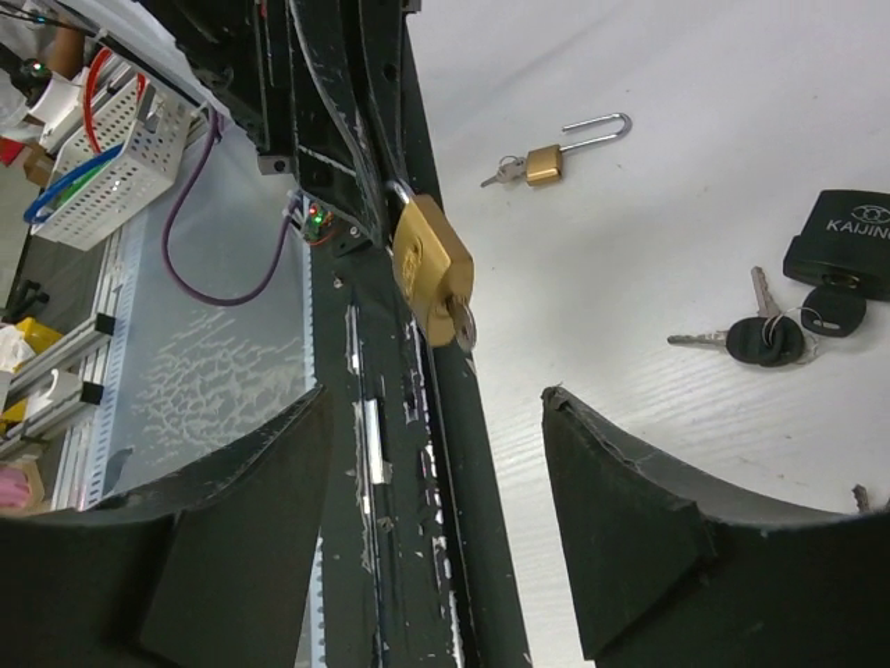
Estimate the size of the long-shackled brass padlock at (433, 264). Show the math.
Actual size ≈ 5.9 cm
Edges: (429, 196), (438, 346)
Apparent size = sqrt((438 - 429)^2 + (346 - 196)^2) = 150 px
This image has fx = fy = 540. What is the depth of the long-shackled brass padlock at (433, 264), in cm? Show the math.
Distance = focal length * actual size / apparent size = 540 * 5.9 / 150 = 21.2 cm
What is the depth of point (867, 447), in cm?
26.2
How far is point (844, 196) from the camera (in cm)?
28.3
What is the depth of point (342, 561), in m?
0.41
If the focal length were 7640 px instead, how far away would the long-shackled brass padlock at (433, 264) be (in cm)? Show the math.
Distance = focal length * actual size / apparent size = 7640 * 5.9 / 150 = 300.5 cm
